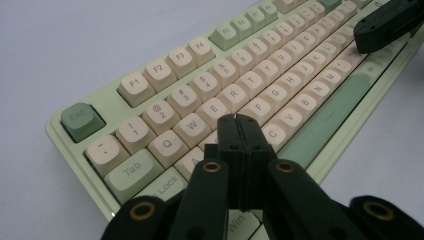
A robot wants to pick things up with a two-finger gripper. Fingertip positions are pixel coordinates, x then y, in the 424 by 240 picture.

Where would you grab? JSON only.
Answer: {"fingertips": [[46, 142], [116, 105]]}

